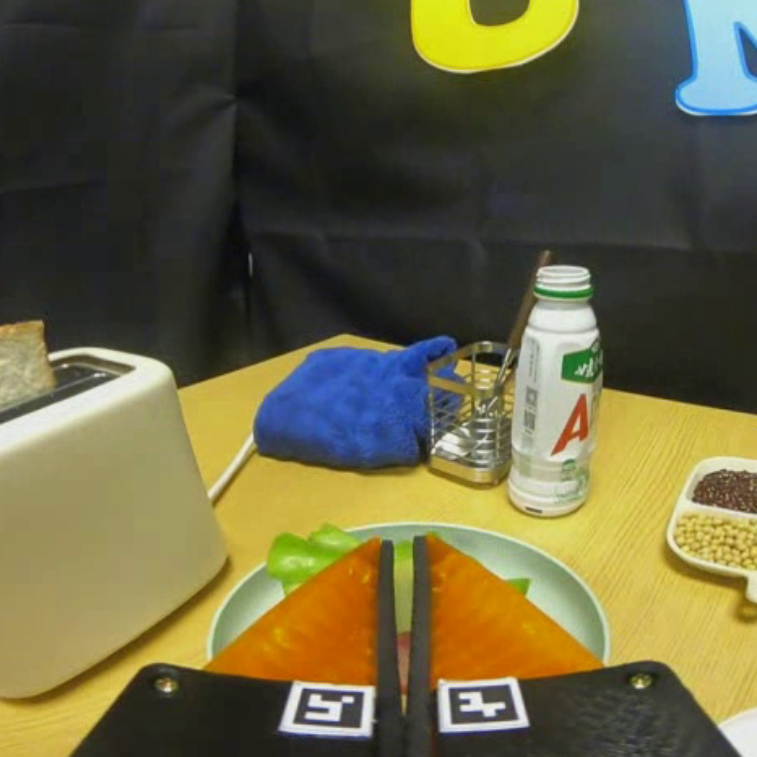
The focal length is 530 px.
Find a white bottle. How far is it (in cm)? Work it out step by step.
Pixel: (558, 393)
Edges: (514, 387), (600, 393)
Size in pixels = √((600 − 514)² + (393 − 387)²) = 86 px
True size ≈ 5.9 cm
Distance from the camera = focal length × true size ÷ size in pixels = 530 × 5.9 ÷ 86 = 36.4 cm
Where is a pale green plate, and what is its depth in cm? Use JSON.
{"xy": [569, 596], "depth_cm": 24.9}
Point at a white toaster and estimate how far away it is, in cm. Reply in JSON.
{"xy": [38, 523], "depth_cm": 18.3}
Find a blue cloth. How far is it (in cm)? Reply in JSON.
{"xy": [354, 402], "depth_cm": 47.1}
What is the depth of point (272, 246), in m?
1.019
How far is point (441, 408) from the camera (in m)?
0.441
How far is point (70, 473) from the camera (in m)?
0.202
